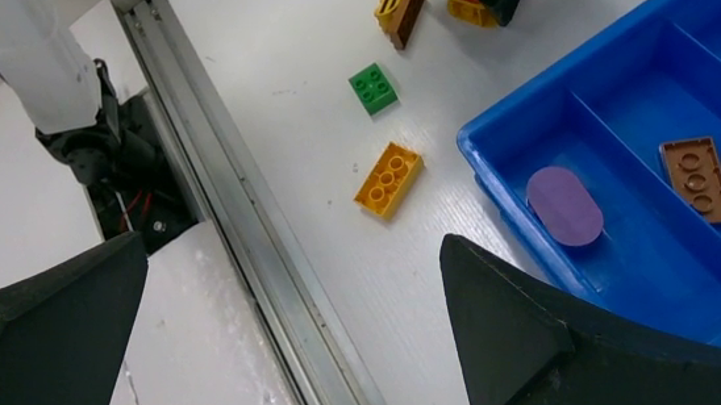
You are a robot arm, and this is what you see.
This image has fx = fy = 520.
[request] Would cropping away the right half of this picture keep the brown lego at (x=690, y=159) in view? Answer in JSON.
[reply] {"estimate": "no"}
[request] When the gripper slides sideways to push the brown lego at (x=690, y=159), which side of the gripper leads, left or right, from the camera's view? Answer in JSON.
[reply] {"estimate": "right"}
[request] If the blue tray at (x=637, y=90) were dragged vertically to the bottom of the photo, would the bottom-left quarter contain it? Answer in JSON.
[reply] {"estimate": "no"}
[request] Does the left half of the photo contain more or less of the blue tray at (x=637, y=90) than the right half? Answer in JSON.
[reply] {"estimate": "less"}
